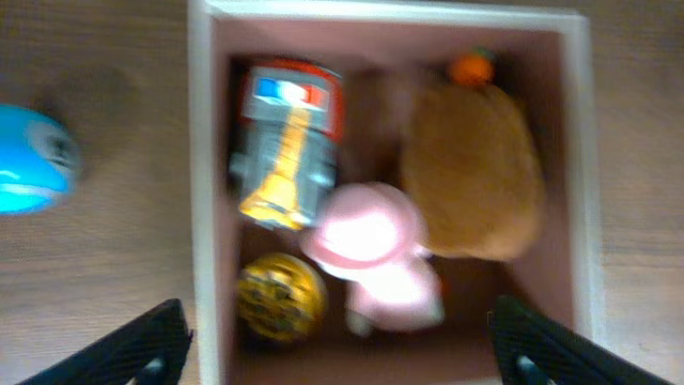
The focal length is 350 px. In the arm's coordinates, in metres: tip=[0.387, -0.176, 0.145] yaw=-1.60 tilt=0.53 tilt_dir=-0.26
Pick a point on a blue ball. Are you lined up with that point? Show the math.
Blue ball: pixel (39, 150)
Spot straight below the gripper: (318, 265)
Offset right in the picture ≈ -0.153 m
Offset up in the picture ≈ 0.061 m
Picture right, in the arm's axes = (cos(yaw), sin(yaw)) = (cos(-1.60), sin(-1.60)) = (-0.029, -1.000)
Picture up, in the arm's axes = (-sin(yaw), cos(yaw)) = (1.000, -0.029)
Move = offset right × picture right + offset up × picture up = -0.153 × (-0.029, -1.000) + 0.061 × (1.000, -0.029) = (0.065, 0.151) m
New position = tip + move = (0.387, -0.176) + (0.065, 0.151) = (0.452, -0.025) m
Length of the move = √(0.065² + 0.151²) = 0.164 m
Lined up (within 0.02 m)? 0.164 ≥ 0.02, so no
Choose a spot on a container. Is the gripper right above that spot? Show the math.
Container: pixel (355, 35)
Spot straight below the gripper: (318, 265)
Offset right in the picture ≈ 0.017 m
Offset up in the picture ≈ 0.127 m
Picture right, in the arm's axes = (cos(yaw), sin(yaw)) = (cos(-1.60), sin(-1.60)) = (-0.029, -1.000)
Picture up, in the arm's axes = (-sin(yaw), cos(yaw)) = (1.000, -0.029)
Move = offset right × picture right + offset up × picture up = 0.017 × (-0.029, -1.000) + 0.127 × (1.000, -0.029) = (0.127, -0.021) m
New position = tip + move = (0.387, -0.176) + (0.127, -0.021) = (0.514, -0.197) m
Length of the move = √(0.127² + (-0.021)²) = 0.129 m
Lined up (within 0.02 m)? 0.129 ≥ 0.02, so no
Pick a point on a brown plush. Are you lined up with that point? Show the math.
Brown plush: pixel (471, 174)
Spot straight below the gripper: (318, 265)
Offset right in the picture ≈ 0.082 m
Offset up in the picture ≈ 0.049 m
Picture right, in the arm's axes = (cos(yaw), sin(yaw)) = (cos(-1.60), sin(-1.60)) = (-0.029, -1.000)
Picture up, in the arm's axes = (-sin(yaw), cos(yaw)) = (1.000, -0.029)
Move = offset right × picture right + offset up × picture up = 0.082 × (-0.029, -1.000) + 0.049 × (1.000, -0.029) = (0.047, -0.083) m
New position = tip + move = (0.387, -0.176) + (0.047, -0.083) = (0.434, -0.259) m
Length of the move = √(0.047² + (-0.083)²) = 0.095 m
Lined up (within 0.02 m)? 0.095 ≥ 0.02, so no
